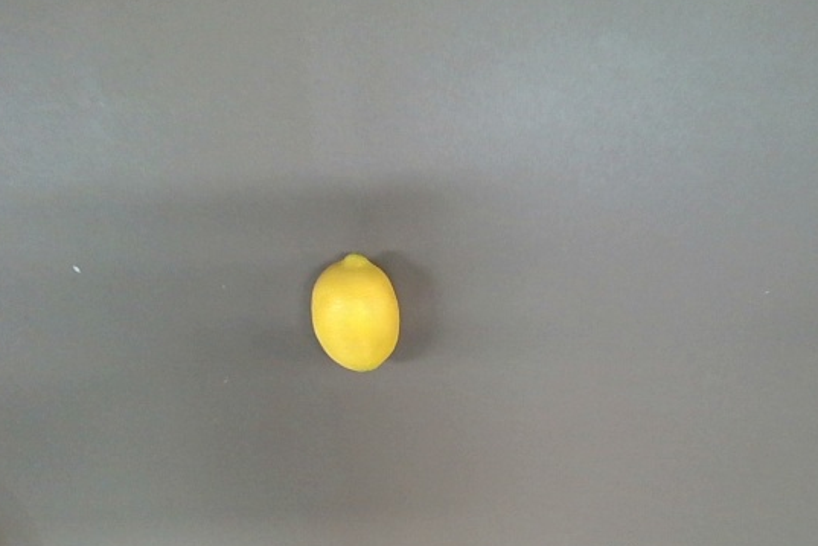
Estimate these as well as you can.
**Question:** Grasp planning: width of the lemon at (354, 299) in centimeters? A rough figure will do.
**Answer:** 7 centimeters

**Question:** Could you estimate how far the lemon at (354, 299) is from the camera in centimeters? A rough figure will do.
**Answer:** 43 centimeters

